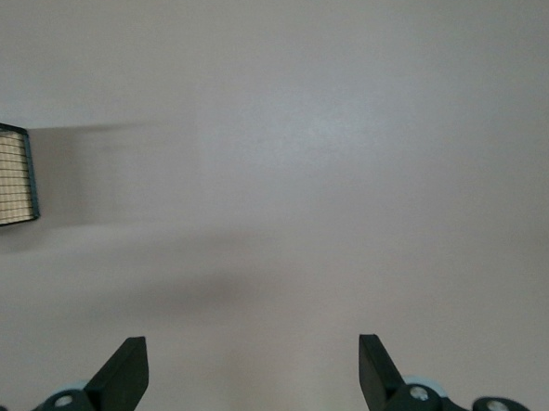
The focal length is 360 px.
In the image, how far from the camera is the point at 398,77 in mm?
629

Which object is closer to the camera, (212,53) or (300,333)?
(212,53)

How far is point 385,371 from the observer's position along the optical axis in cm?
11.6

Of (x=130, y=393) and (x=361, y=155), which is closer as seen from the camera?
(x=130, y=393)

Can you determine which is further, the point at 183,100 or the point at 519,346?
the point at 519,346

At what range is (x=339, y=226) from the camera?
649mm

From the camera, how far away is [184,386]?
665mm

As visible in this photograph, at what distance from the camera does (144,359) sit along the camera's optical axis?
145 mm

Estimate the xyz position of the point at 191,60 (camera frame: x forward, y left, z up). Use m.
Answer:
(0.618, 0.142, 0.248)

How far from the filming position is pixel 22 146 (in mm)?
608

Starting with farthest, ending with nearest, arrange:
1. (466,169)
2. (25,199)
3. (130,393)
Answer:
(466,169)
(25,199)
(130,393)

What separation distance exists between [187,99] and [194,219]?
0.685ft

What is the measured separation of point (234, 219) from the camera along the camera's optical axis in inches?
25.28

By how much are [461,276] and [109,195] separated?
658 millimetres

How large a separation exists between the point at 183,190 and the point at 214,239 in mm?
103

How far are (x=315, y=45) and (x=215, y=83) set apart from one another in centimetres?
18.5

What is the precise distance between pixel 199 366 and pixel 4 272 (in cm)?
38.8

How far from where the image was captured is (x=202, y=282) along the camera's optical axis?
2.133 ft

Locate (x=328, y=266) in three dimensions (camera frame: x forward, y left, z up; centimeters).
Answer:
(65.4, -9.8, -11.2)

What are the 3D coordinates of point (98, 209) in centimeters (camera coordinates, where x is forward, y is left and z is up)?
(63.4, 31.0, -0.7)

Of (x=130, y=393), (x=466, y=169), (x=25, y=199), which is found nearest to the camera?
(x=130, y=393)

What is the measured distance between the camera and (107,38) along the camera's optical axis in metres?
0.611

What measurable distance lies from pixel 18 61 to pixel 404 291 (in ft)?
2.591
